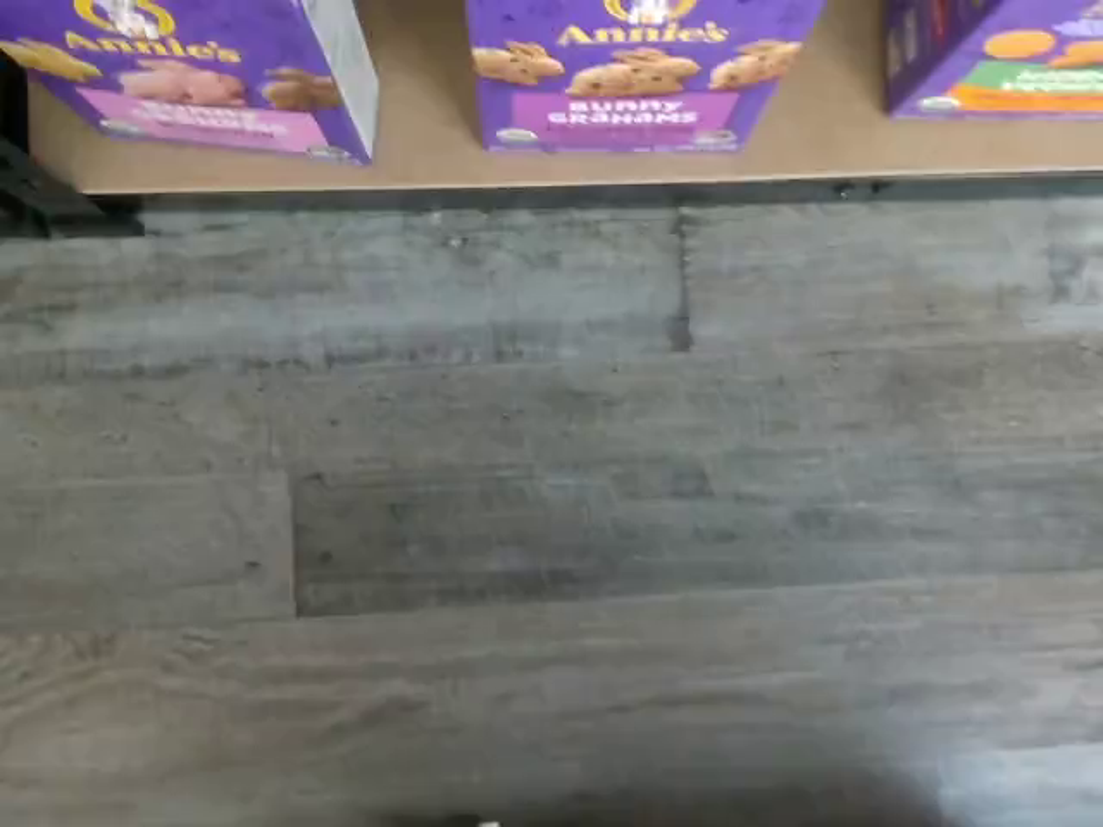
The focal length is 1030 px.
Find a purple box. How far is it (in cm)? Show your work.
Pixel: (617, 76)
Opposite edges: (479, 75), (781, 75)
Size in pixels = 781 - 479 = 302 px
Real size ~ 13.3 cm
Depth = focal length * real size / size in pixels = 1030 * 13.3 / 302 = 45.4 cm
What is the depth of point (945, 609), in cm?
61.6
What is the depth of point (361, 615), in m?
0.603
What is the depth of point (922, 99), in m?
0.537
